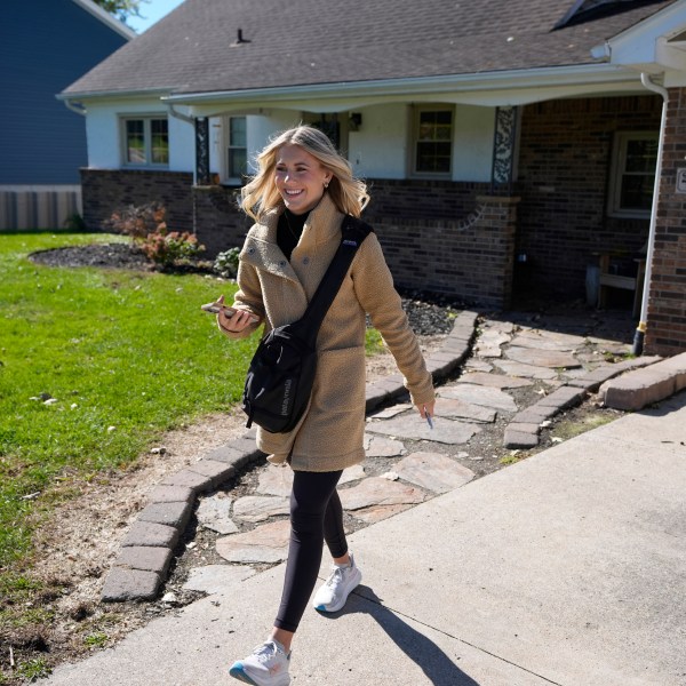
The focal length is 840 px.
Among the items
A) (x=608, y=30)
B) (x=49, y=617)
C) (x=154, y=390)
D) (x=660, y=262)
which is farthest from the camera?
(x=608, y=30)

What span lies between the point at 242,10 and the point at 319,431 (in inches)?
680

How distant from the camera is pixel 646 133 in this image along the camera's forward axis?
35.9ft

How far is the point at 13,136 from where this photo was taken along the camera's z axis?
22.5 m

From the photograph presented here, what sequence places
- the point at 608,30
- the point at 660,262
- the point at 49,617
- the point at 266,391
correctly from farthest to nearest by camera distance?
the point at 608,30 → the point at 660,262 → the point at 49,617 → the point at 266,391

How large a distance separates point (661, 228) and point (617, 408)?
224 cm

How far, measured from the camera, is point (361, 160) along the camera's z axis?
14.2 m

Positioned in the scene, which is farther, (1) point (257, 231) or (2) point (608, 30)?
(2) point (608, 30)

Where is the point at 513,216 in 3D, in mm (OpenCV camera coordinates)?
(2130, -1574, 10430)

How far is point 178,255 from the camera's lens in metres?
12.4

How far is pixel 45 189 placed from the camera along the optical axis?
20.1 metres

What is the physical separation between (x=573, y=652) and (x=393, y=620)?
2.23 feet

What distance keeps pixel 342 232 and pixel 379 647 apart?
152cm

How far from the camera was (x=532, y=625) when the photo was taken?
10.6 ft

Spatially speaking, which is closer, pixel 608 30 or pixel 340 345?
pixel 340 345

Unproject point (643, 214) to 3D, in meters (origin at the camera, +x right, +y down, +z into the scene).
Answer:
(3.99, -1.71, 11.13)

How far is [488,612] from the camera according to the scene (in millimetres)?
3334

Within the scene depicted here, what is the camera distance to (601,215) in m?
11.4

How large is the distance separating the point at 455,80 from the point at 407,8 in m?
4.66

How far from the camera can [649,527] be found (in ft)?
13.5

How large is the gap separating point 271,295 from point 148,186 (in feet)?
50.2

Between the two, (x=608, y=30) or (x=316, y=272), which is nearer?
(x=316, y=272)

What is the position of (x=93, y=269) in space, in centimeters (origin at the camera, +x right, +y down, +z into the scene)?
(-357, -106, 1198)
